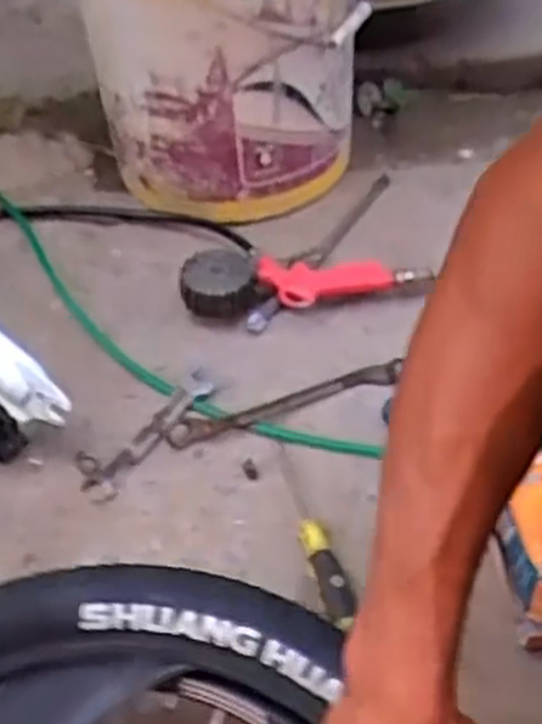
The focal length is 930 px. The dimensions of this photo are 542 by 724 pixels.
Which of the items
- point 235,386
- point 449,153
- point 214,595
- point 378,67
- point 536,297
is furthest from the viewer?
point 378,67

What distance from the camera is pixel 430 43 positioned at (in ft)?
3.942

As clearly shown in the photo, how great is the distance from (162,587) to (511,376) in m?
0.255

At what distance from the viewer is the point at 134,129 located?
96.5 cm

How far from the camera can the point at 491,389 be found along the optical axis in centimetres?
40.2

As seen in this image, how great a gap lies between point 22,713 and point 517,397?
1.124ft

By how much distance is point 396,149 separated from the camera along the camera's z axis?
3.604 ft

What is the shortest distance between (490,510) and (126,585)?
0.759 feet

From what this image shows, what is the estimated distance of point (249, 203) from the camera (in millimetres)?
995

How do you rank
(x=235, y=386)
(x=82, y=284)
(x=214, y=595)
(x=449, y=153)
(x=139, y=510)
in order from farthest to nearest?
(x=449, y=153)
(x=82, y=284)
(x=235, y=386)
(x=139, y=510)
(x=214, y=595)

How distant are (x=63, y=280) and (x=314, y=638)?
0.557 meters

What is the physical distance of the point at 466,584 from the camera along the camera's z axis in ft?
1.382

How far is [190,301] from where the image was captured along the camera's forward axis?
0.902 m

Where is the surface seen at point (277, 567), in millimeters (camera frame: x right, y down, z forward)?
(5, 160, 713)

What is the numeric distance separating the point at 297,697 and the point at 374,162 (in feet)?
2.312

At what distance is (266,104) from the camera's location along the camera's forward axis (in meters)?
0.926

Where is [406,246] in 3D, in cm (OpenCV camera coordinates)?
(15.1, -12.8, 103.6)

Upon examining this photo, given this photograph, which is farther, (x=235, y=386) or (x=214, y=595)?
(x=235, y=386)

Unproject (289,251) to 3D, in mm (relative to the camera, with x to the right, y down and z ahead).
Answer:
(22, -126, 1070)

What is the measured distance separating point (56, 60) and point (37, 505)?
801 mm

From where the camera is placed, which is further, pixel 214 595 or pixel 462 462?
pixel 214 595

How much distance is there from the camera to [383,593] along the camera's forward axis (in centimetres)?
41.2
